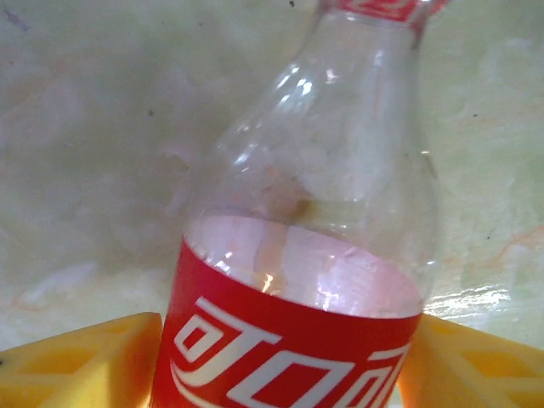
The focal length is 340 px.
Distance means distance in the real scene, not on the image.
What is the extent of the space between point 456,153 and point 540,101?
0.107 feet

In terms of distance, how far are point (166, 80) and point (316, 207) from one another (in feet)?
0.217

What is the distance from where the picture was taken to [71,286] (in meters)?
0.121

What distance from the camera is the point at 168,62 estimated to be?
10.9 cm

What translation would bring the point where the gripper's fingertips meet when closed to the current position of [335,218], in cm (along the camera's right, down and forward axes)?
(2.1, -2.4, 2.2)

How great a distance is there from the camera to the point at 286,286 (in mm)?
71

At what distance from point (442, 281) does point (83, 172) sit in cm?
13.5

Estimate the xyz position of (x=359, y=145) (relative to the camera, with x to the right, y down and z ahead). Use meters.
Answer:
(0.030, -0.020, 0.113)

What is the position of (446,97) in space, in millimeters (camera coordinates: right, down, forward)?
(58, -36, 111)

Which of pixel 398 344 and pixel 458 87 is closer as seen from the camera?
pixel 398 344

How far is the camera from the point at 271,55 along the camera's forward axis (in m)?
0.109

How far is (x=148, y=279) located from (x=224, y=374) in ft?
0.211

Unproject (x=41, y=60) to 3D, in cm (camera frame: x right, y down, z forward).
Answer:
(-7.6, -4.7, 10.8)

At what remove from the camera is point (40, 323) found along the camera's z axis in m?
0.124

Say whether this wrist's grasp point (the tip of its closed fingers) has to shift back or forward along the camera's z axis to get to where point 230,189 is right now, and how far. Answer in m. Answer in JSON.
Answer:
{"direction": "forward", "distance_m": 0.020}

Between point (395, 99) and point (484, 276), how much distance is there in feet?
0.241

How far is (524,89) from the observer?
11.2 cm

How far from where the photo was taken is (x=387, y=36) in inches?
4.23

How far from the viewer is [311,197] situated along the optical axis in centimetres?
11.6

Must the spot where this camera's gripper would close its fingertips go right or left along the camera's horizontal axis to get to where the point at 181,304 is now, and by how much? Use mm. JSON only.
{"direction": "left", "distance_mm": 22}

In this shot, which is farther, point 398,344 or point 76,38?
point 76,38

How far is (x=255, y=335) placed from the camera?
0.065 m

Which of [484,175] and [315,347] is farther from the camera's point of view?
[484,175]

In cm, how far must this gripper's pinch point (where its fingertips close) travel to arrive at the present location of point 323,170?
4.8

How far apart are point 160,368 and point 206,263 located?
0.032 m
